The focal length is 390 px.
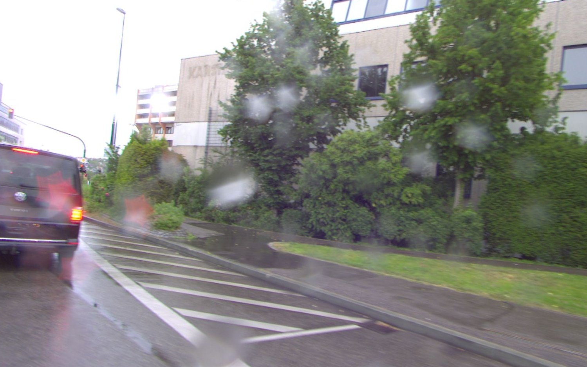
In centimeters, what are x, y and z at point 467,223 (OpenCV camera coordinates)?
(613, 133, 1313)

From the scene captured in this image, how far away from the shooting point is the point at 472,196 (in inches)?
681

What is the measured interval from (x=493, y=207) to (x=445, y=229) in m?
1.81

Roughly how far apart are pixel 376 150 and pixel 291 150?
5.19 meters

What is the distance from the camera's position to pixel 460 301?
7079mm

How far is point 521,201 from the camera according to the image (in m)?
12.2

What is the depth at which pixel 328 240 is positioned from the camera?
16.5m

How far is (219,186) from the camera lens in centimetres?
2236

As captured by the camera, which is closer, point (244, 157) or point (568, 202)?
point (568, 202)

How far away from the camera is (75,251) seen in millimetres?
6855

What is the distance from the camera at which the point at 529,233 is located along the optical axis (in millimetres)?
11934

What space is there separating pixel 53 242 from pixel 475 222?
11.9 metres

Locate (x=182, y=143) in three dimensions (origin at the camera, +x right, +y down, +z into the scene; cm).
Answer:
(-803, -278, 2933)

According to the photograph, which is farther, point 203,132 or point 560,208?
point 203,132

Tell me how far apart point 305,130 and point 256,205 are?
18.8ft

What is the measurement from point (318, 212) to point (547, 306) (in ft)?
44.7

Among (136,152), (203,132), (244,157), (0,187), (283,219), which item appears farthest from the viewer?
(203,132)

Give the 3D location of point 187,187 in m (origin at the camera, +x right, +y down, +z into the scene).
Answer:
(-6.23, 0.23, 23.60)

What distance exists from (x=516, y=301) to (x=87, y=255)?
9.07 metres

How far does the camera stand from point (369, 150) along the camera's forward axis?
14.4 metres

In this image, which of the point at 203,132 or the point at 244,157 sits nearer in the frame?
the point at 244,157

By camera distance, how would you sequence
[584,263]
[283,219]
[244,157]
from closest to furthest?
[584,263]
[283,219]
[244,157]

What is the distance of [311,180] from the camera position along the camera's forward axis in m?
16.5
